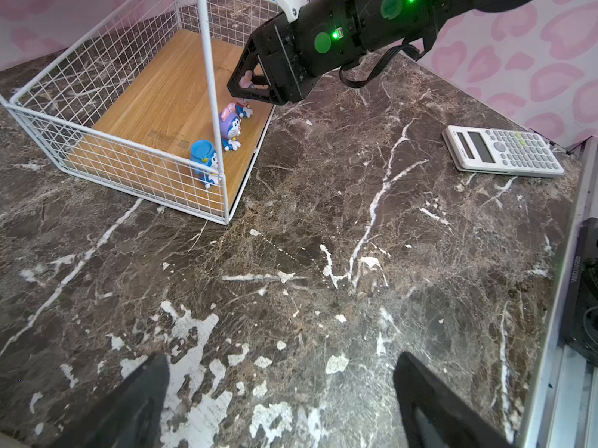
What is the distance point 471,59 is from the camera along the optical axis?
0.536 meters

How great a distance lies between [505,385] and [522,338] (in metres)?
0.057

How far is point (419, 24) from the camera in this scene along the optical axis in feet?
0.656

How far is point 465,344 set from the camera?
27.0 cm

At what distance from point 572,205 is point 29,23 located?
82.9 cm

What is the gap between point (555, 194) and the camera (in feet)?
1.327

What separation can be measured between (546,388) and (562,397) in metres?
0.015

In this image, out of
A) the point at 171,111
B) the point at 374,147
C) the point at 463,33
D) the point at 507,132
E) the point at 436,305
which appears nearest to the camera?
the point at 436,305

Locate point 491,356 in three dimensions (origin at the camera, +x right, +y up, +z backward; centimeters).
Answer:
(19.3, -12.5, -27.0)

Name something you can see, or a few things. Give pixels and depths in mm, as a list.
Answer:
- calculator [504,151]: 405 mm

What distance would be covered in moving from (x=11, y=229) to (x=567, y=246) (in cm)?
65.1

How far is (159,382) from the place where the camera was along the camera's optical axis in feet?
0.273

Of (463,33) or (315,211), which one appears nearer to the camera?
(315,211)

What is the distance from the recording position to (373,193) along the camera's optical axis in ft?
1.106

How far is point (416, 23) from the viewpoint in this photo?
200 mm

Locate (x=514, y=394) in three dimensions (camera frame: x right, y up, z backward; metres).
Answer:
(0.205, -0.152, -0.258)

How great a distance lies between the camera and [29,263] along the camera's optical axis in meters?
0.215

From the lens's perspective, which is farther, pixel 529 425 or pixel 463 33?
pixel 463 33
